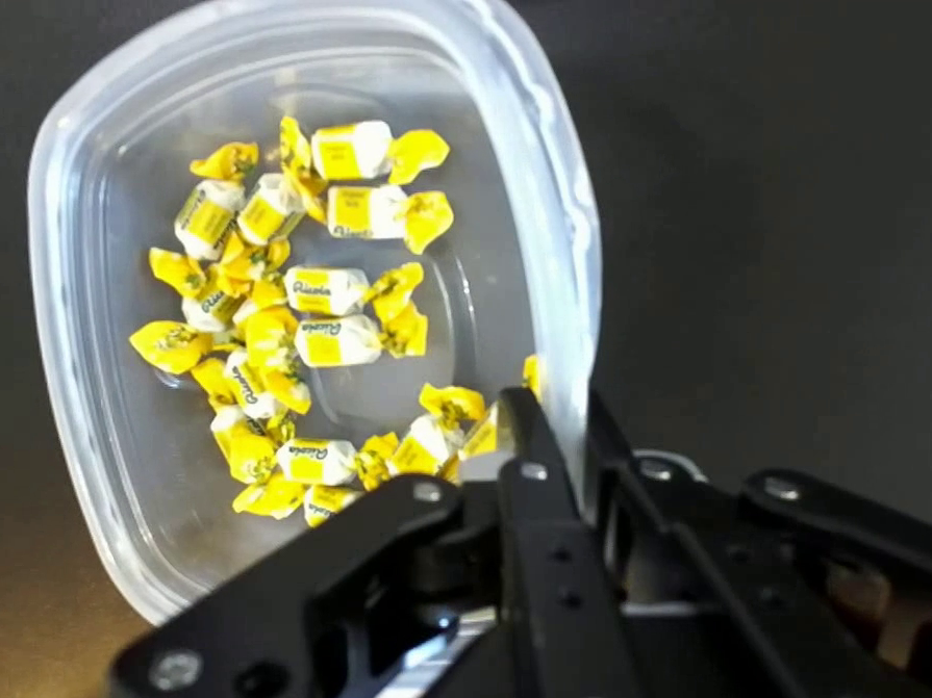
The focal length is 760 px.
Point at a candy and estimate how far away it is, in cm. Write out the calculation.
Position in the image: (369, 211)
Endpoints: (327, 208), (449, 226)
Size in pixels = √((449 - 327)² + (226 - 208)²) = 123 px
Physical size ≈ 4.1 cm
Depth = focal length × physical size / size in pixels = 760 × 4.1 / 123 = 25.3 cm
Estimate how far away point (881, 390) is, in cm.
29.4
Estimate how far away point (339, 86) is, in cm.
23.5
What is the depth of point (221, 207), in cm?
25.2
